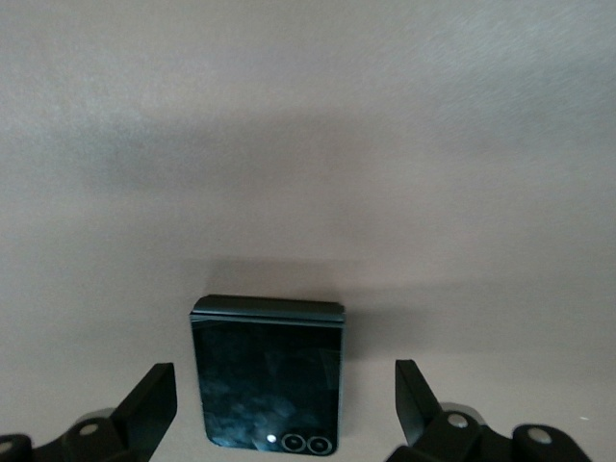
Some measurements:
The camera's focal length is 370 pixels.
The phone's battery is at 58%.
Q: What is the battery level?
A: 58%
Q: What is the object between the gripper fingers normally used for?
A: It is a phone, normally used for calls, messages and taking photos.
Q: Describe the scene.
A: A dark, folded flip phone lies on a plain greyish surface, with two round camera lenses near its lower right corner. Two black gripper fingers reach in from the bottom corners, one on each side of it. The rest of the surface is empty apart from soft shadows and a tiny pale speck.
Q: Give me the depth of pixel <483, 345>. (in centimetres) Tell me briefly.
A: I'd estimate 17.5 cm.
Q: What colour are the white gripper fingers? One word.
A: Black
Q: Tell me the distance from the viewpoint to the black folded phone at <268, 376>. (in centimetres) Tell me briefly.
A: I'd estimate 17.3 cm.
